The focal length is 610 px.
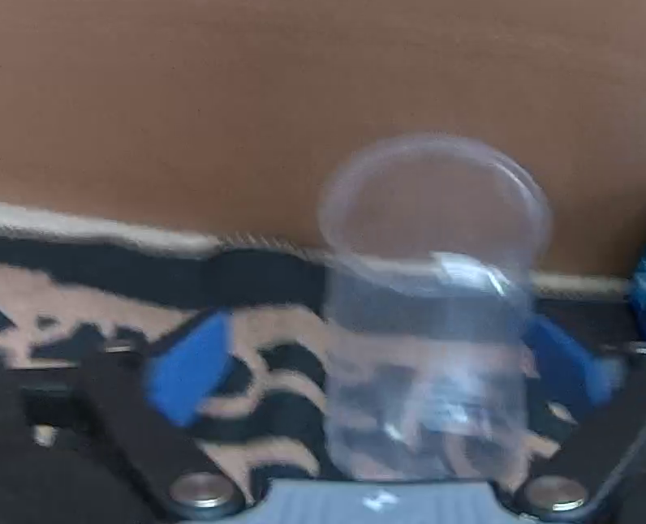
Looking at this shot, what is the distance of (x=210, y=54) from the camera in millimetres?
157

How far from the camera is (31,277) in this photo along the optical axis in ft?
0.607

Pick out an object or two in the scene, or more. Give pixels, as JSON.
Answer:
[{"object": "clear plastic cup", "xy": [430, 302]}]

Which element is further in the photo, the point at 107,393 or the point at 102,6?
the point at 102,6

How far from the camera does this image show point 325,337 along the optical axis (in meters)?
0.179

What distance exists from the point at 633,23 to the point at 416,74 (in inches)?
2.47

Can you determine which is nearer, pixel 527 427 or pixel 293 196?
pixel 527 427

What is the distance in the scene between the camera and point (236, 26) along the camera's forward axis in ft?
0.493

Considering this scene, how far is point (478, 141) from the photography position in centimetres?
17.2

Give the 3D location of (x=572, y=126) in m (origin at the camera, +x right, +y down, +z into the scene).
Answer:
(0.074, -0.039, 0.165)

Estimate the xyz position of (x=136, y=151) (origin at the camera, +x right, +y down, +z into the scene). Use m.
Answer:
(-0.059, -0.034, 0.183)

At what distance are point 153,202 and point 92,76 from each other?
0.050 metres

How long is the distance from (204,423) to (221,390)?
0.012m

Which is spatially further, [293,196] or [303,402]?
[293,196]

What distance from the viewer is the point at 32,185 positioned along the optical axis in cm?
19.6

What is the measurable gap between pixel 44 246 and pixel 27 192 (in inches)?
0.86

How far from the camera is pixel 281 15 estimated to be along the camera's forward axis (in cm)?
14.7

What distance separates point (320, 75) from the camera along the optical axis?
0.159m
